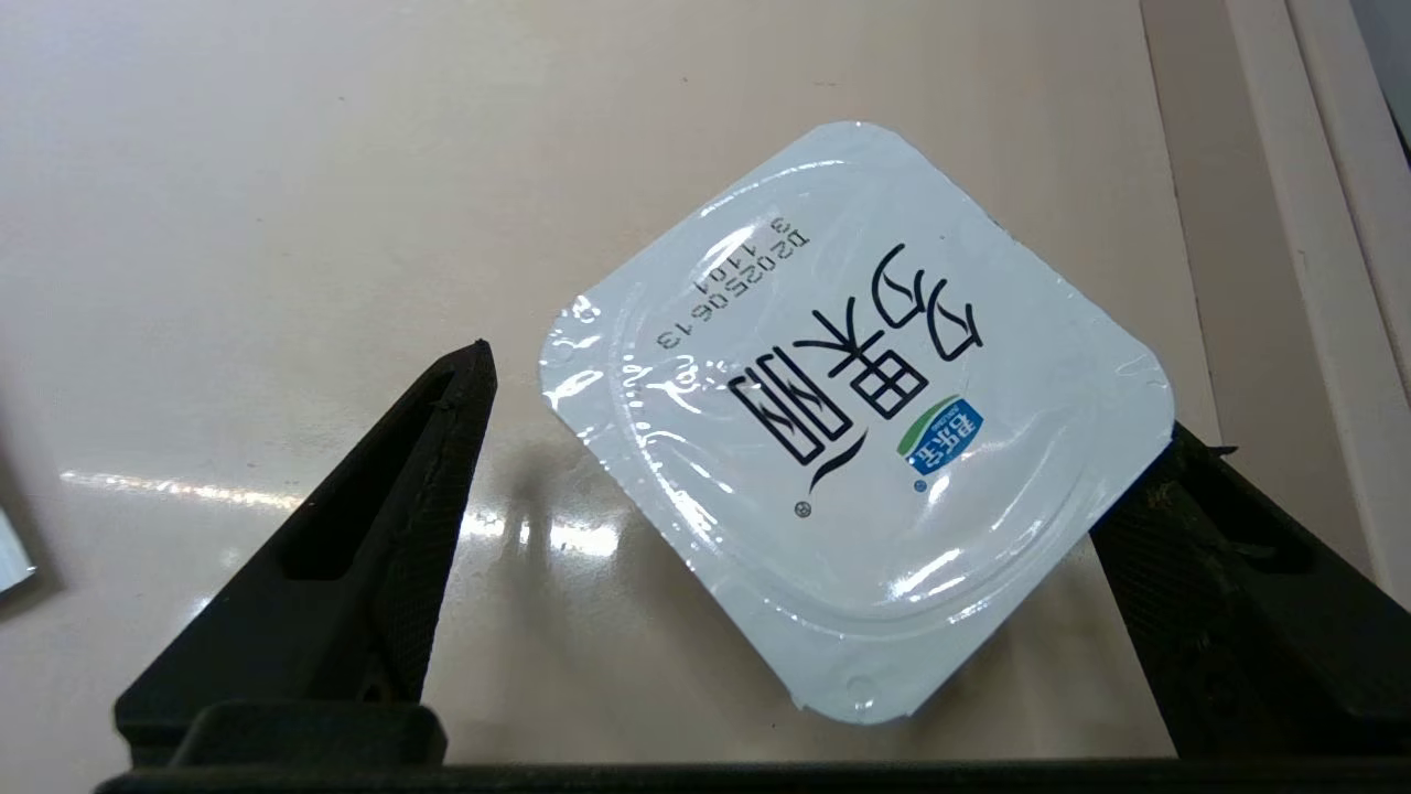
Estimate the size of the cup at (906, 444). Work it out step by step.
Real span ≈ 6.4 cm
Edges: (707, 204), (1029, 593)
Span in pixels = sqrt((1029 - 707)^2 + (593 - 204)^2) = 505 px
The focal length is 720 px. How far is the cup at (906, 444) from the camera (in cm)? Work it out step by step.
Depth = focal length * real span / span in pixels = 720 * 6.4 / 505 = 9.1 cm
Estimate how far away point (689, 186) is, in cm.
18.1
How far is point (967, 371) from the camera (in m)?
0.091
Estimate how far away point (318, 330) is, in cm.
16.1
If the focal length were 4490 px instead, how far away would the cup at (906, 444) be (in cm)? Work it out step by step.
Depth = focal length * real span / span in pixels = 4490 * 6.4 / 505 = 56.9 cm
